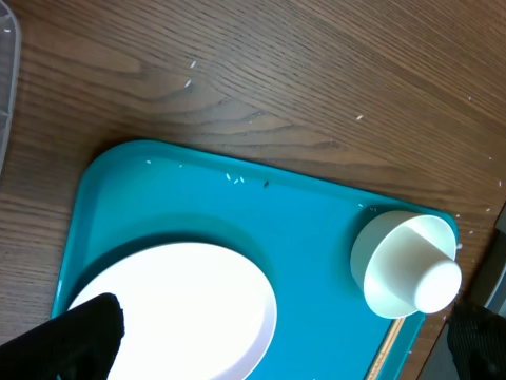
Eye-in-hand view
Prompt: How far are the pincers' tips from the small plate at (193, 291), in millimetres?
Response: 234 mm

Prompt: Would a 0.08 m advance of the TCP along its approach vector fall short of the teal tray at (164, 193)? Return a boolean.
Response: true

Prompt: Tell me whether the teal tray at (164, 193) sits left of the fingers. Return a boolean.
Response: true

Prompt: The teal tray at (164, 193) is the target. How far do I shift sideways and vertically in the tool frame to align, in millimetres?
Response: left: 99 mm; down: 52 mm

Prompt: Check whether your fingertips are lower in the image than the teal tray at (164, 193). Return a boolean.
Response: true

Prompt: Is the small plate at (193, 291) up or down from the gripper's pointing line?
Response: down

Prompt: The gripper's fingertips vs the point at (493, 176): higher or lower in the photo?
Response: lower

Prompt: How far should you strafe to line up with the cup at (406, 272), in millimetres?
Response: right: 111 mm

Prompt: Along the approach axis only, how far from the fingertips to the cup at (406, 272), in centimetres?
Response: 18.1 cm

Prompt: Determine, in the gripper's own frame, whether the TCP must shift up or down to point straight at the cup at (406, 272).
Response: down

